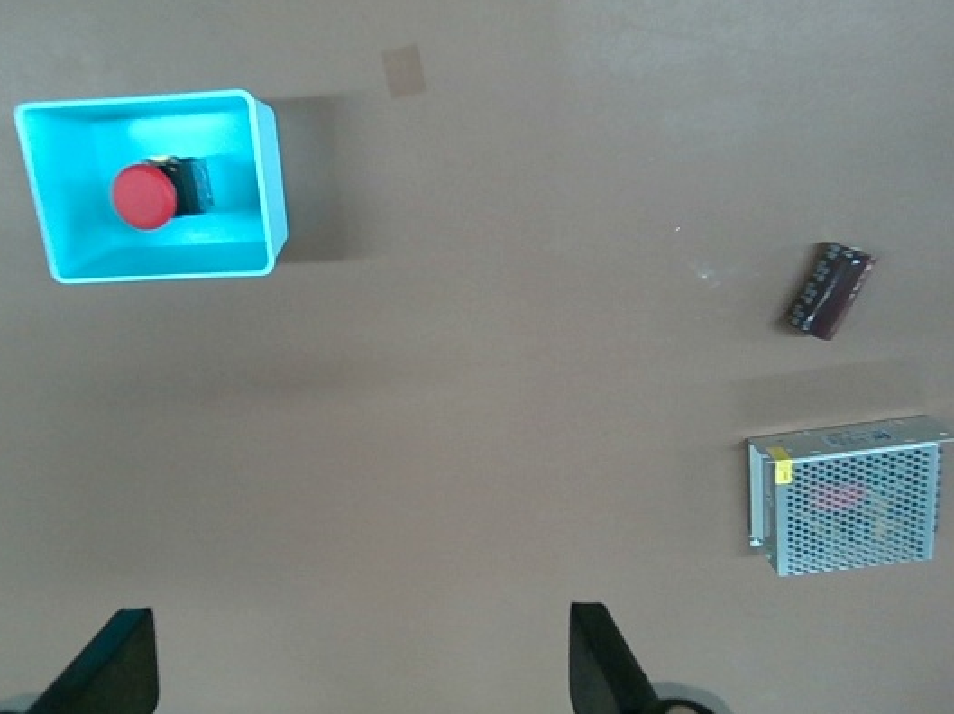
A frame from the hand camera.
Input: Which side edge of the image, right or left, would the red button at (143, 188) reach first if pushed sideways along the shortest route out?
Output: Left.
Input: If the photo were mistakenly rotated 180 degrees and then flipped left-to-right, which side of centre would the red button at (143, 188) be on, left or right?
Output: Left.
